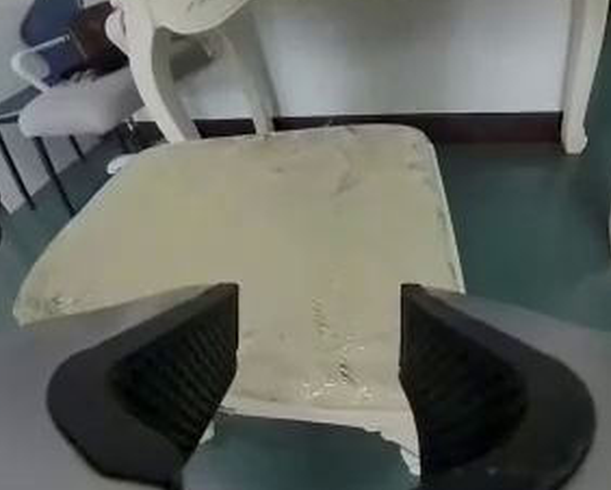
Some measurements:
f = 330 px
I'm trying to tell which is farther from the camera, the point at (180, 59) or the point at (531, 272). Reply in plain English.
That would be the point at (180, 59).
How far are the point at (180, 59) and the point at (514, 146) from each other? Reply in plain English.
I get 99.5 centimetres.
How far into the scene is the point at (449, 174), counting from the camera? Reply in plain English.
I'd estimate 85.1 centimetres.
How far is it from the point at (447, 44) over to the point at (560, 246)? Reply in plain English.
It's about 56.7 centimetres.
Compute the depth of the point at (514, 146) in camera coordinates. Reply in plain English.
It's 83.2 centimetres away.
Find the depth of the point at (560, 246). Reply in plain English.
Somewhere near 64.1 centimetres.
The point at (447, 44): more than 130 centimetres from the lens or not? Return a boolean.
False
